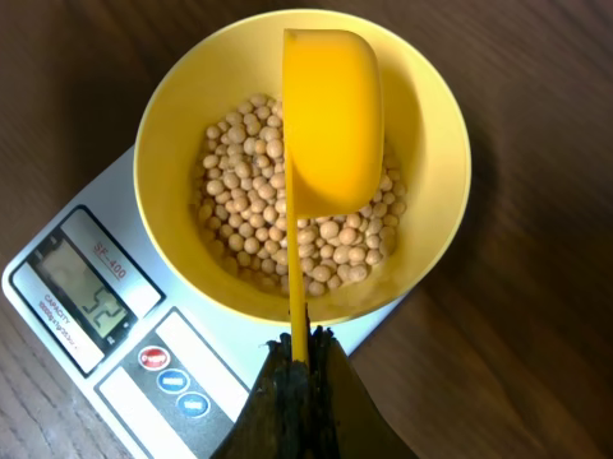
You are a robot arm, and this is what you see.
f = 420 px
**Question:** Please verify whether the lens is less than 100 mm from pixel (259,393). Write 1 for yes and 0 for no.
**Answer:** 1

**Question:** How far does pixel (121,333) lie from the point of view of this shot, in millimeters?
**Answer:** 195

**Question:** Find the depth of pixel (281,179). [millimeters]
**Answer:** 177

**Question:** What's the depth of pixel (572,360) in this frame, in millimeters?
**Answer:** 213

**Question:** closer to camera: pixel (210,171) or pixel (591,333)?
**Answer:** pixel (210,171)

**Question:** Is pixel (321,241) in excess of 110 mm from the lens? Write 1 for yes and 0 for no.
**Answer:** 1

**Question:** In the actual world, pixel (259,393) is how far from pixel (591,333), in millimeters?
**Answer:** 210

